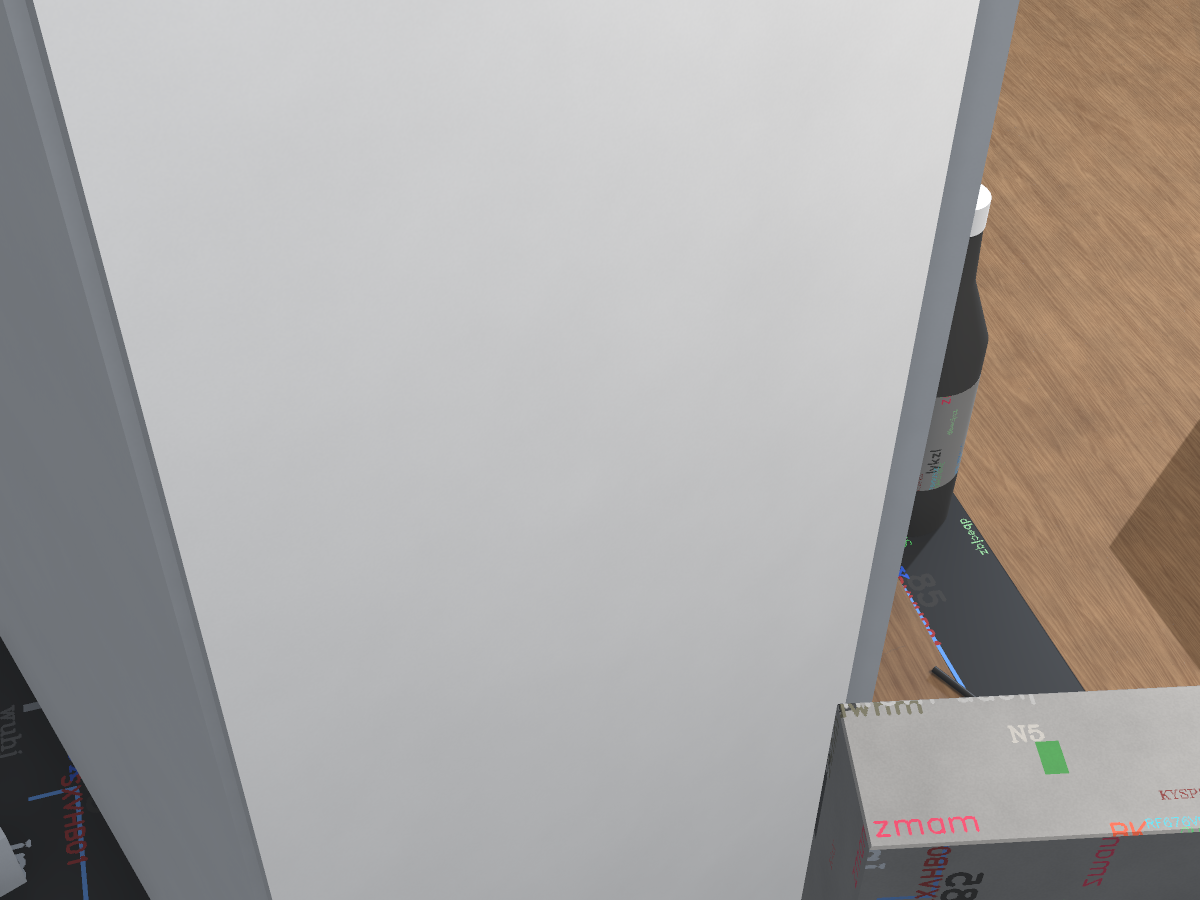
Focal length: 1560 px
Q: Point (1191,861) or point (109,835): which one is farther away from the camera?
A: My answer is point (109,835).
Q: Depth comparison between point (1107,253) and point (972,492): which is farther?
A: The farther one is point (1107,253).
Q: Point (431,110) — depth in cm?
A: Somewhere near 31.7 cm.
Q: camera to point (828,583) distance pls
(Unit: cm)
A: Depth: 54.3 cm.
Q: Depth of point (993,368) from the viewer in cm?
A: Its depth is about 200.2 cm.
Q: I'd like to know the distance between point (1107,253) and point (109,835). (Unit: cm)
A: Estimated: 174.7 cm.
